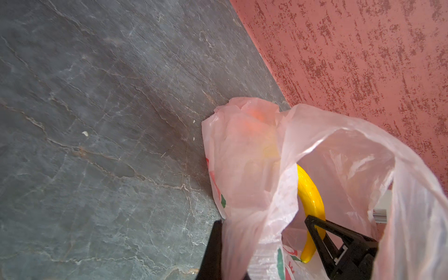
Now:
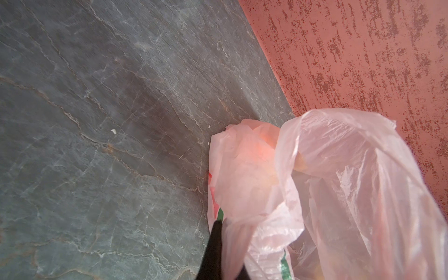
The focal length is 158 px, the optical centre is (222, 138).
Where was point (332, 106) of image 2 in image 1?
[326, 91]
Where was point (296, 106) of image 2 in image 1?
[290, 94]
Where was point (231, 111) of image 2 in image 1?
[217, 104]
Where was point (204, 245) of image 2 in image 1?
[193, 243]
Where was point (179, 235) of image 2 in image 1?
[165, 235]
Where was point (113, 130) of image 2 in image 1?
[85, 132]
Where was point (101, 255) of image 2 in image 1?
[77, 263]
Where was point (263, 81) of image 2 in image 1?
[252, 70]
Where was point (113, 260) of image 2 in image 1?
[92, 267]
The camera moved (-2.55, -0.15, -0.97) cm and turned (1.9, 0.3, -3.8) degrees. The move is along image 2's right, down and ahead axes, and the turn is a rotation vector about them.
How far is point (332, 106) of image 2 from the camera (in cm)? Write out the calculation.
Match in image 1: (326, 91)
Lens distortion: small
Without the rotation = (326, 91) rotated by (-1.9, -0.3, 3.8) degrees = (327, 104)
Parallax in x = 327 − 332 = -5 px, too small to triangulate
Depth by eye ≈ 53.0 cm
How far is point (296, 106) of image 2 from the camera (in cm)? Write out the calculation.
Match in image 1: (290, 94)
Lens distortion: small
Without the rotation = (290, 94) rotated by (-1.9, -0.3, 3.8) degrees = (291, 104)
Parallax in x = 291 − 296 = -5 px, too small to triangulate
Depth by eye ≈ 58.8 cm
